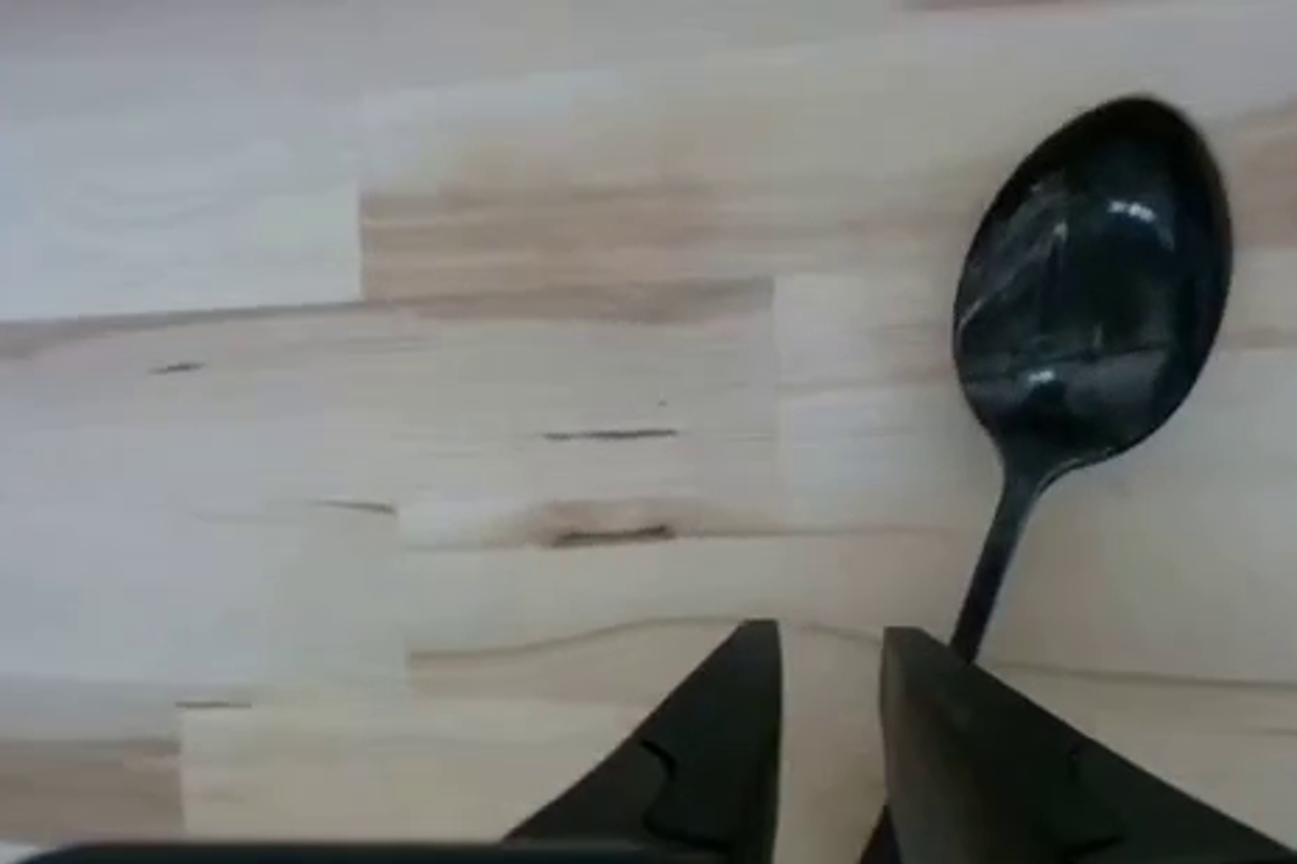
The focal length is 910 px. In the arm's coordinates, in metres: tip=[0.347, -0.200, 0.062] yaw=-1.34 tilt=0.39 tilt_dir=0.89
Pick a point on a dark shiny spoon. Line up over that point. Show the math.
Dark shiny spoon: at (1099, 255)
Where the gripper would land: (889, 582)
Error right in the picture ≈ 0.035 m
Error up in the picture ≈ 0.057 m
Picture right, in the arm's axes = (cos(yaw), sin(yaw)) = (cos(-1.34), sin(-1.34)) = (0.229, -0.973)
Picture up, in the arm's axes = (-sin(yaw), cos(yaw)) = (0.973, 0.229)
Move = error right × picture right + error up × picture up = 0.035 × (0.229, -0.973) + 0.057 × (0.973, 0.229) = (0.063, -0.021) m
Goal = tip + move = (0.347, -0.200) + (0.063, -0.021) = (0.410, -0.221) m
Length of the move = √(0.063² + (-0.021)²) = 0.066 m
Already lined up (within 0.02 m)? 0.066 ≥ 0.02, so no
